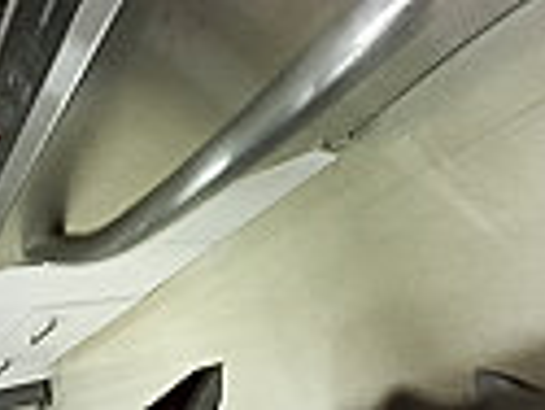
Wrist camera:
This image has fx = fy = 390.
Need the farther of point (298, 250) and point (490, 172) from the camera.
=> point (298, 250)
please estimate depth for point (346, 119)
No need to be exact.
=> approximately 33 inches
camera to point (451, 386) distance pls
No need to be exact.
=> approximately 30 inches
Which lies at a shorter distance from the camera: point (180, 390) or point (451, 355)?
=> point (180, 390)
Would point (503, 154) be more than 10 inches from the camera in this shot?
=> yes
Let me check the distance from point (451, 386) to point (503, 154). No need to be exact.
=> approximately 18 inches
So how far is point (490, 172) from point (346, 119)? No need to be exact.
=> approximately 12 inches
